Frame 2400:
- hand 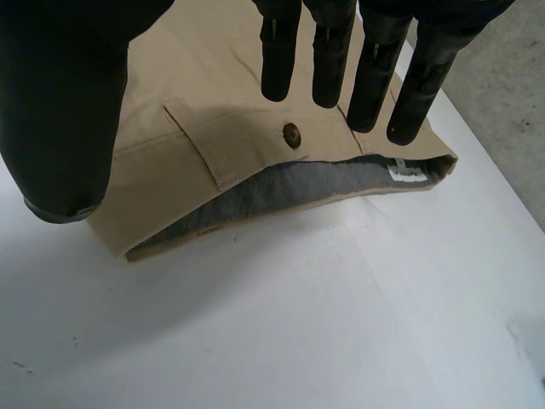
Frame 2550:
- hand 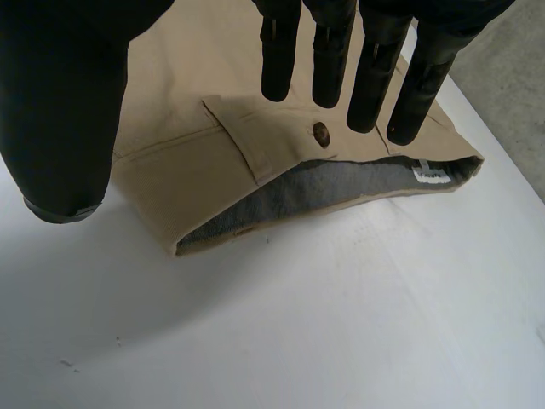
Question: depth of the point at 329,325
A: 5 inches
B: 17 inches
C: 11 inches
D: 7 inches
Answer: D: 7 inches

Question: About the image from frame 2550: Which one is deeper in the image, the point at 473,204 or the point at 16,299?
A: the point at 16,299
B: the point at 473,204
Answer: B: the point at 473,204

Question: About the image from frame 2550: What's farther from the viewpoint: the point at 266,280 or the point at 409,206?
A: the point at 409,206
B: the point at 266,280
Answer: A: the point at 409,206

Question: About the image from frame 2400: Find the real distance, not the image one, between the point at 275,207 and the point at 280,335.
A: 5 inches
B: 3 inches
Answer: B: 3 inches

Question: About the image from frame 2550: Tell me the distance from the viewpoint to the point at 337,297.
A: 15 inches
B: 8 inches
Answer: B: 8 inches

